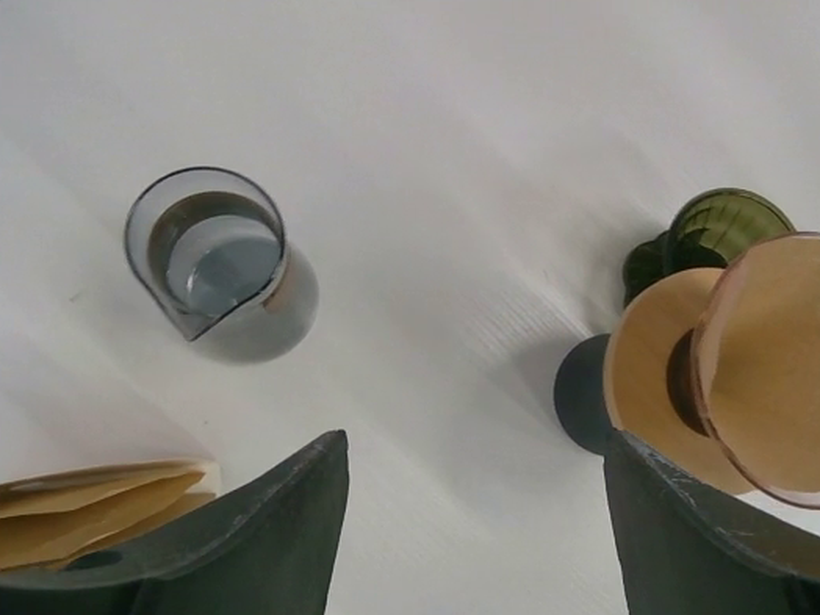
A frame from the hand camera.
Prompt: Relative to the hand, does the dark green cup seen at column 725, row 227 fall on the left or right?
Response: right

Prompt: The dark green cup seen at column 725, row 227 is how far from the camera?
Response: 43.0 centimetres

Prompt: Quick one: fingertip distance to the dripper seen at column 814, row 373?
Response: 20.2 centimetres

Prompt: From fingertips to the brown paper coffee filter seen at column 791, row 341, what's the distance?
Response: 20.4 centimetres

